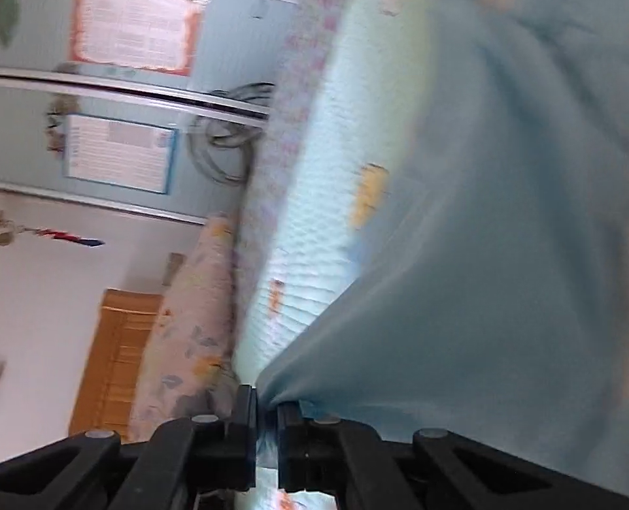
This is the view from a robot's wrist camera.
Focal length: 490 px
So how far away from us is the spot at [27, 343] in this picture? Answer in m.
About 1.89 m.
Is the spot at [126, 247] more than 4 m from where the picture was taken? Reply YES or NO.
NO.
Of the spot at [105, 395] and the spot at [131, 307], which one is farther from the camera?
I think the spot at [131, 307].
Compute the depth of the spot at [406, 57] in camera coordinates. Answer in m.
Roughly 0.38 m from the viewpoint.
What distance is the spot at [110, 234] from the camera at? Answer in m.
2.55 m from the camera.
